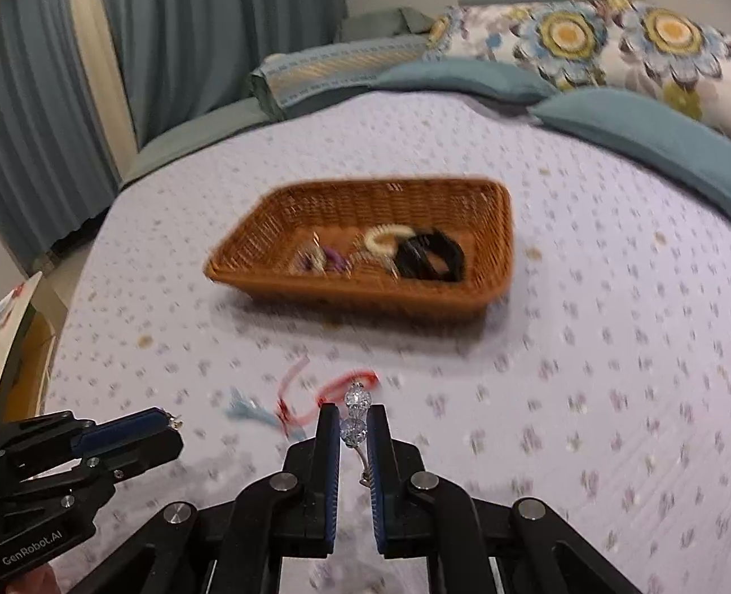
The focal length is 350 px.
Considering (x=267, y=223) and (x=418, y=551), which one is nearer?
(x=418, y=551)

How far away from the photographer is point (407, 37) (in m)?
1.156

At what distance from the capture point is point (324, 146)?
0.708 m

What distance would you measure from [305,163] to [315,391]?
517 mm

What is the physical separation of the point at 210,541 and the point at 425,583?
0.489ft

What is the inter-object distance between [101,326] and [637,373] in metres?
0.591

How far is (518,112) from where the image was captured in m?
0.702

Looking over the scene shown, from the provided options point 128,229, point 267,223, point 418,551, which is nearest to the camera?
point 418,551

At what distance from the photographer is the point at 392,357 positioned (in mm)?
276

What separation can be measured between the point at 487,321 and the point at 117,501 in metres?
0.348

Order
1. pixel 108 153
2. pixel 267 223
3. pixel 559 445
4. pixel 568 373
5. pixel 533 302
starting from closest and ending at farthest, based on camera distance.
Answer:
pixel 559 445 < pixel 568 373 < pixel 533 302 < pixel 267 223 < pixel 108 153

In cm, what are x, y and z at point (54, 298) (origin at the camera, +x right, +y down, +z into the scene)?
(-101.9, -2.4, 80.3)

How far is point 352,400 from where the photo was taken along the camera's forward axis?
0.132 m

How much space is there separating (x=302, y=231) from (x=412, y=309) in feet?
0.719

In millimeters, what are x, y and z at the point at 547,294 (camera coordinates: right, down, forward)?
(170, -5, 293)

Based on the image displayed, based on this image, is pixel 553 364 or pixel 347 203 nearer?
pixel 553 364

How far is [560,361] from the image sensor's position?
9.37 inches

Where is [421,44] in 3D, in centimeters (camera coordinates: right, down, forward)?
(23.8, -104.0, 113.3)

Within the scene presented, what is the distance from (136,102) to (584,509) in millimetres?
2411

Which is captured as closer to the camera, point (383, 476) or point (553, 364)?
point (383, 476)

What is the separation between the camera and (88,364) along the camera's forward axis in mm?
314

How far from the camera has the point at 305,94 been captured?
1054 millimetres

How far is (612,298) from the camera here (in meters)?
0.276
